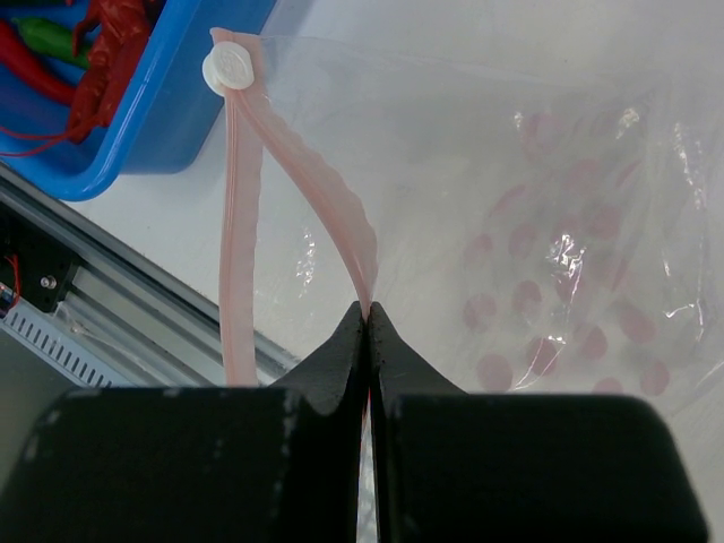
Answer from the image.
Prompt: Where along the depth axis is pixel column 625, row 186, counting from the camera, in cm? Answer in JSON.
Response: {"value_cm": 33.9}

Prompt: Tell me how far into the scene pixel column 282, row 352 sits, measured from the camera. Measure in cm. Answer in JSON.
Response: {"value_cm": 40.7}

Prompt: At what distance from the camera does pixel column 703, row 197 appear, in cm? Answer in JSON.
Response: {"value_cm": 32.7}

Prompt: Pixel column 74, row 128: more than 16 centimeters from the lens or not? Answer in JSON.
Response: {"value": true}

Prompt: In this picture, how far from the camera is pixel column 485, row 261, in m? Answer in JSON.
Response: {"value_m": 0.355}

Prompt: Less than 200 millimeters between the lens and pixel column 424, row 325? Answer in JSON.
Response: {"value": false}

